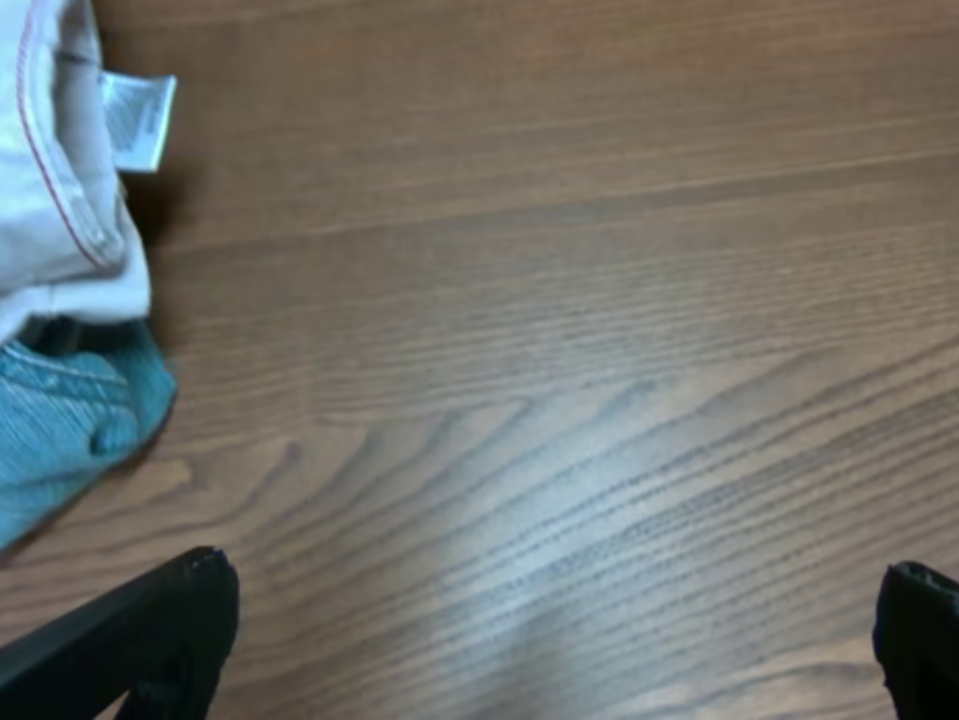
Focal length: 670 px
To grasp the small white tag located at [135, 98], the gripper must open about 2 cm.
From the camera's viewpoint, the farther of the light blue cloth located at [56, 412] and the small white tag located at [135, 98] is the small white tag.
